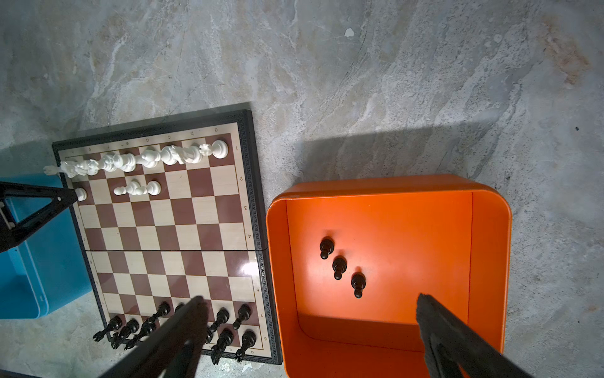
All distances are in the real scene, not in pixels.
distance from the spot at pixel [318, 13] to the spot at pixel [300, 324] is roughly 0.32 metres
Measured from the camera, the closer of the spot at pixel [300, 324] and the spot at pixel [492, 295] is the spot at pixel [492, 295].
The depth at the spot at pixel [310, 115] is 0.22 metres.
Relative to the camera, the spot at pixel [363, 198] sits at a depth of 0.22 metres.
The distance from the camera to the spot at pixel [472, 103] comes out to 0.19 metres.
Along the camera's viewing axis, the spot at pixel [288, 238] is 0.24 metres out.
